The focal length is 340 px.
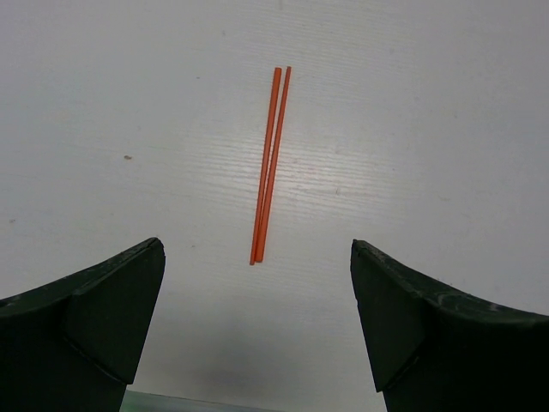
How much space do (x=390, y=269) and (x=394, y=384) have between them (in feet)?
0.110

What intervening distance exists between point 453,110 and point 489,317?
318 mm

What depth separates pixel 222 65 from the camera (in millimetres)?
326

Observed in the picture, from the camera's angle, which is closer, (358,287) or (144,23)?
(358,287)

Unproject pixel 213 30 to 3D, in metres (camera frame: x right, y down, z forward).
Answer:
(-0.054, -0.176, 0.330)

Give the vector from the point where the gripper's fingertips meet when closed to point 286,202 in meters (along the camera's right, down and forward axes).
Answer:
(0.022, -0.023, 0.165)

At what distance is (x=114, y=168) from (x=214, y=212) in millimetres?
103

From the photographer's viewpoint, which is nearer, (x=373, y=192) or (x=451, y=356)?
(x=451, y=356)

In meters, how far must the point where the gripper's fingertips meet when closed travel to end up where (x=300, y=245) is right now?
0.165

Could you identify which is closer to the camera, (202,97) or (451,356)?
(451,356)

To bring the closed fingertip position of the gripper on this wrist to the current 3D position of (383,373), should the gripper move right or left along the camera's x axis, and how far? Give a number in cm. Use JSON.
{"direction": "right", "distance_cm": 4.2}

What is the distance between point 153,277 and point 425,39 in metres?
0.345

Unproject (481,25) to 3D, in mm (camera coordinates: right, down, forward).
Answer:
(215, -185, 336)

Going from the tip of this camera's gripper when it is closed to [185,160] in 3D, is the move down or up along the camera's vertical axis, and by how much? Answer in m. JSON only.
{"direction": "up", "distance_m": 0.063}

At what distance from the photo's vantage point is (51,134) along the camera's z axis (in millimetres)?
317

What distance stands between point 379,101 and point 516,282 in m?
0.213

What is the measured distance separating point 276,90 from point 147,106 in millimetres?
124

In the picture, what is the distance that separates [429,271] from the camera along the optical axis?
0.310 meters

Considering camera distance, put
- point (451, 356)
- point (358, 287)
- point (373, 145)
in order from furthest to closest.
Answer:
point (373, 145), point (358, 287), point (451, 356)

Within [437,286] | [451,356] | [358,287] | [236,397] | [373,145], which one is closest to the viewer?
[451,356]

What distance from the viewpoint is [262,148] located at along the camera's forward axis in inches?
12.54

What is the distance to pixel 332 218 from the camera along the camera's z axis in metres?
0.313

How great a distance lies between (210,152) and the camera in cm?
31.7

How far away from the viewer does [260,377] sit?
298 mm

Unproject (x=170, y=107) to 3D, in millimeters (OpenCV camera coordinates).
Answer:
(-94, -97, 321)

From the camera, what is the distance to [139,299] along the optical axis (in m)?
0.122

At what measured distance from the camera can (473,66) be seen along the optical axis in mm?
331
